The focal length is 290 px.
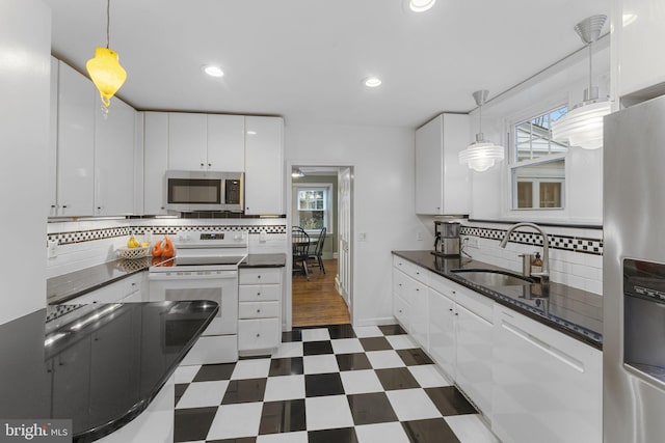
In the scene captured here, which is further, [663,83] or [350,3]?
[350,3]

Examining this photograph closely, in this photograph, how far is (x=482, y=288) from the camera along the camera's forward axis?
1.74 metres

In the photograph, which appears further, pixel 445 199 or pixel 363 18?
pixel 445 199

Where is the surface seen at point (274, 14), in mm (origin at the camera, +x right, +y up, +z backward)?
(-305, 1098, -1513)

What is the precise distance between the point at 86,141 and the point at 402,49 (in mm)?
2358

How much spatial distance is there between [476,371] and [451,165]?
1914 mm

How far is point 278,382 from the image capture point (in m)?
2.27

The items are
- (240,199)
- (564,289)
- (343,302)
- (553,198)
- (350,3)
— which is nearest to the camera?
(350,3)

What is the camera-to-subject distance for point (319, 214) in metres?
7.80

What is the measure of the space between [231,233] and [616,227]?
10.0ft

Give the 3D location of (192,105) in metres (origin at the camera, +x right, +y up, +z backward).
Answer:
(-1.35, 1.12, -2.76)

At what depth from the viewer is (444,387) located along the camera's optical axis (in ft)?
7.16

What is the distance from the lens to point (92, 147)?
221 cm

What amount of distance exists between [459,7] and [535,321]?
63.1 inches

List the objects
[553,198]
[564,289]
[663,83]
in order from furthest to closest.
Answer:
[553,198]
[564,289]
[663,83]

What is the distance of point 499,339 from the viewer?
1.61 metres

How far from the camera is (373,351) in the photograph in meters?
2.77

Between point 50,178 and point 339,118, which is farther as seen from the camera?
point 339,118

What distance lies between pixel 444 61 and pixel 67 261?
3.23 meters

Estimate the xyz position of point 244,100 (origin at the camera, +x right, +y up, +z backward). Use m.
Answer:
(-0.81, 1.12, -2.63)

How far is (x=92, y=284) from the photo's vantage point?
191 centimetres

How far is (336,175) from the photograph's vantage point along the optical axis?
7633mm

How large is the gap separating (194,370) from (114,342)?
179 cm
